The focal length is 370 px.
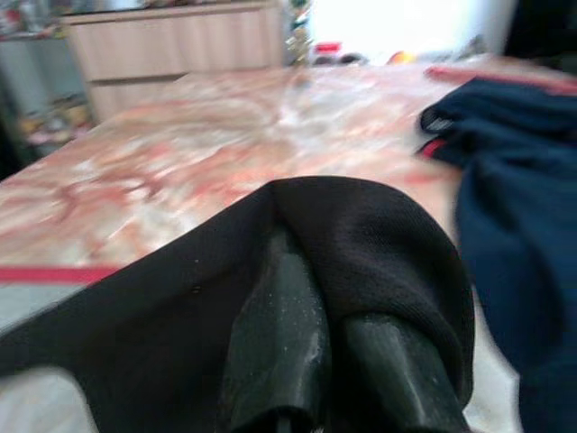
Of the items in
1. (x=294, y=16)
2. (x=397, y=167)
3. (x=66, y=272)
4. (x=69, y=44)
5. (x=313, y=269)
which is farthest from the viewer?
(x=294, y=16)

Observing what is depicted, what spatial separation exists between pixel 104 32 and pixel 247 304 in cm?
118.5

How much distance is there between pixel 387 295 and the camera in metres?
0.061

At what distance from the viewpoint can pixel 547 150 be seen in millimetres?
313

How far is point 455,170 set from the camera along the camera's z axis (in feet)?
1.235

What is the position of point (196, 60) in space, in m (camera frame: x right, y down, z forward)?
(-0.265, -0.432, 1.034)

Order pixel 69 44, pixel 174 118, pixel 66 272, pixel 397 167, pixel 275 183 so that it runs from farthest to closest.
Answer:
pixel 69 44
pixel 174 118
pixel 397 167
pixel 66 272
pixel 275 183

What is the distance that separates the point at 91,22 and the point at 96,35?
33 mm

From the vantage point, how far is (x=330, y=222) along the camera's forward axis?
7.7 centimetres

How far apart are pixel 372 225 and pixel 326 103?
0.608 meters

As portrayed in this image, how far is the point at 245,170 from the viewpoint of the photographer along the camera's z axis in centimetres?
40.7

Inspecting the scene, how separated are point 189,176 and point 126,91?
0.857 metres

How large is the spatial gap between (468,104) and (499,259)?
240 millimetres

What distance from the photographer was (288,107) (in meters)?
0.632

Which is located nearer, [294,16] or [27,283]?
[27,283]

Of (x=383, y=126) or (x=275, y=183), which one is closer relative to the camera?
(x=275, y=183)

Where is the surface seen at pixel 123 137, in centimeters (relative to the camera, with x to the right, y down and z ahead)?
(-24.8, -11.5, 54.5)

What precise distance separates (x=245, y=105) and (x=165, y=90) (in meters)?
0.256

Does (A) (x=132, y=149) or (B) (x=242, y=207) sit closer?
(B) (x=242, y=207)

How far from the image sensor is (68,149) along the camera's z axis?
1.698ft

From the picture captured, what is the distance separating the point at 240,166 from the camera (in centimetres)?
42.1

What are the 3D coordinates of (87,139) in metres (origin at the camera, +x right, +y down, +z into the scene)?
(-0.307, -0.114, 0.555)

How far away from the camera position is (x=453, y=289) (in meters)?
0.076
